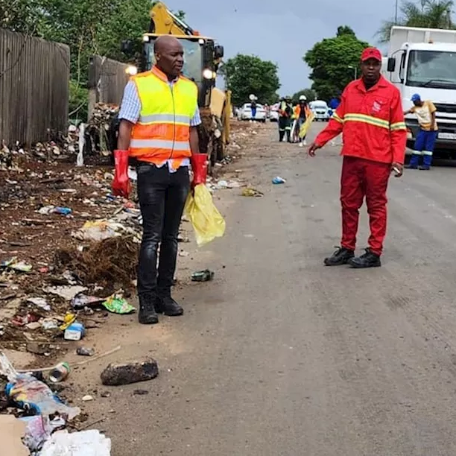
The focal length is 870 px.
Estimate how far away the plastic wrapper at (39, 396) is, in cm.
435.2
